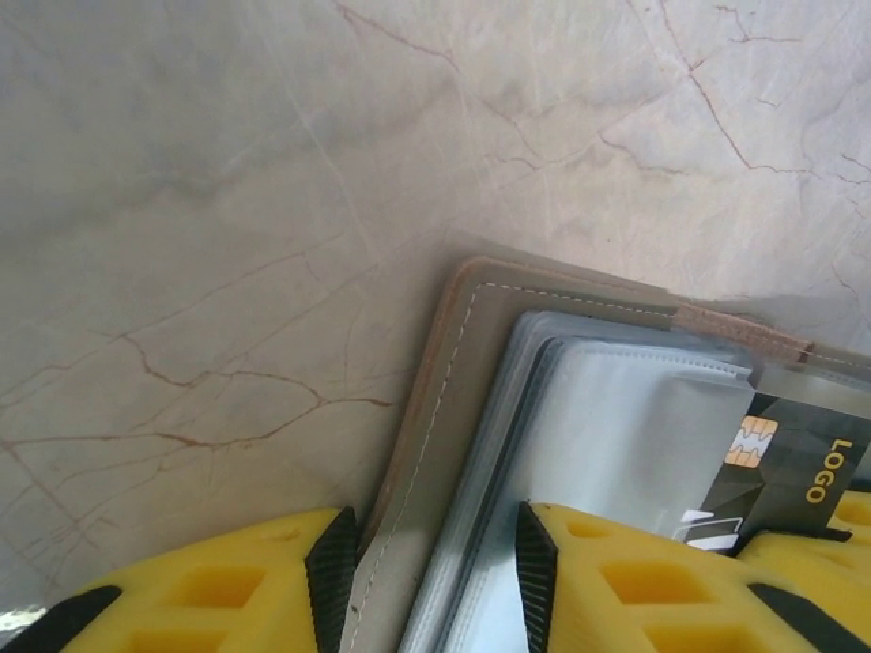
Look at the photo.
Is the black card @ (x=798, y=455) on the left or right of the gripper as seen in the photo?
A. left
B. right
B. right
What left/right and up/down correction puts the card holder @ (x=436, y=396) dead ahead of the jaws?
A. right 1 mm, up 24 mm
B. right 1 mm, down 24 mm
A. right 1 mm, up 24 mm
How far forward must the end effector still travel before its fingertips come level with the black card @ (x=798, y=455)?
A. 28 mm
B. 41 mm
A. 28 mm
Report the depth value at the card holder @ (x=436, y=396).
A. 87 mm
B. 42 mm
C. 10 mm
D. 20 mm
A. 87 mm
